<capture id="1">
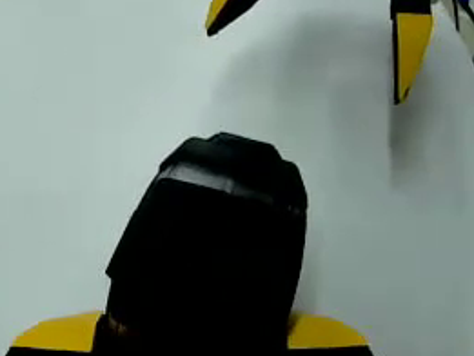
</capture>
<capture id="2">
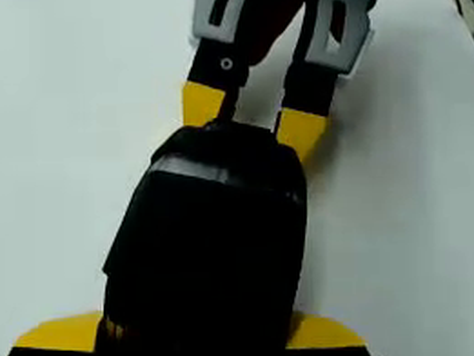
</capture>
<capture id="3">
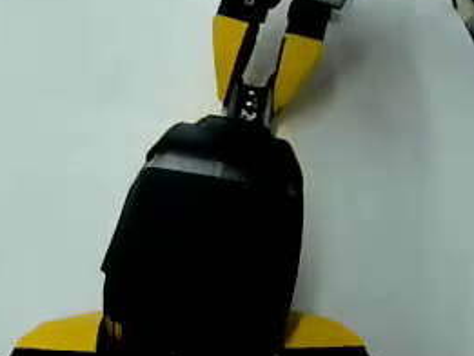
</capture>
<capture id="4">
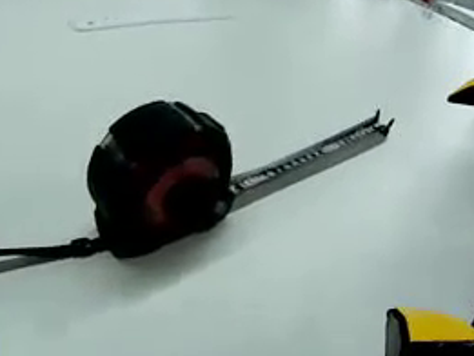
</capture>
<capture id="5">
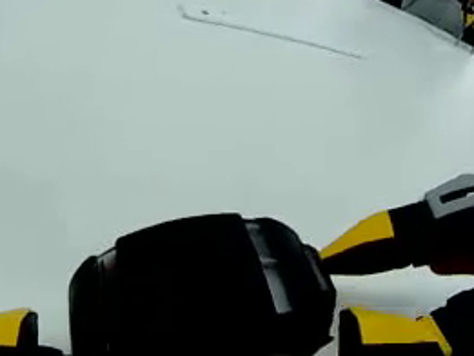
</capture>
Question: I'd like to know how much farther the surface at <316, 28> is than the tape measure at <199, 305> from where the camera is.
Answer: Estimated 498 millimetres.

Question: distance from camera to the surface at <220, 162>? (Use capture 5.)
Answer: Around 259 millimetres.

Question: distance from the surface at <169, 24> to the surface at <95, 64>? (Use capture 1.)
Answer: About 80 millimetres, straight-line.

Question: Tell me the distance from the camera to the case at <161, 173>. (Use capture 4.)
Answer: Close to 191 millimetres.

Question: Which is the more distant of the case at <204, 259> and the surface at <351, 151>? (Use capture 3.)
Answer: My answer is the surface at <351, 151>.

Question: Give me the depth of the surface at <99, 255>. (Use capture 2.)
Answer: Estimated at 161 millimetres.

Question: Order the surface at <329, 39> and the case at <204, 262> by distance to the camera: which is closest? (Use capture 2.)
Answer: the case at <204, 262>

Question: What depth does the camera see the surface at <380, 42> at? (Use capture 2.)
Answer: Roughly 288 millimetres.

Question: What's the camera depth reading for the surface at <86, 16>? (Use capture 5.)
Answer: 350 millimetres.

